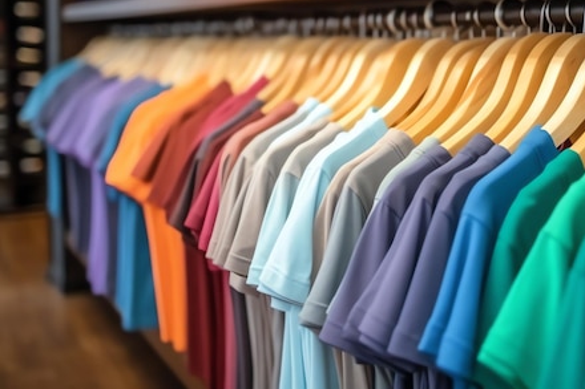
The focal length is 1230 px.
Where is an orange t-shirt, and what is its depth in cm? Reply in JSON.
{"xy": [156, 217], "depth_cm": 260.6}
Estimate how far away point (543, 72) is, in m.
1.791
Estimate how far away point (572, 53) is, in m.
1.755
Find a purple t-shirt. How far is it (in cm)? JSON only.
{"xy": [435, 259], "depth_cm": 152.7}
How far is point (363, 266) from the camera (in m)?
1.623
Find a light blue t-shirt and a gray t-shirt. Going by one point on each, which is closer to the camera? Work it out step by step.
Light blue t-shirt: at (477, 255), depth ≈ 147.6 cm
Gray t-shirt: at (239, 185), depth ≈ 200.2 cm
Comparison: 147.6 < 200.2
Closer to the camera: light blue t-shirt
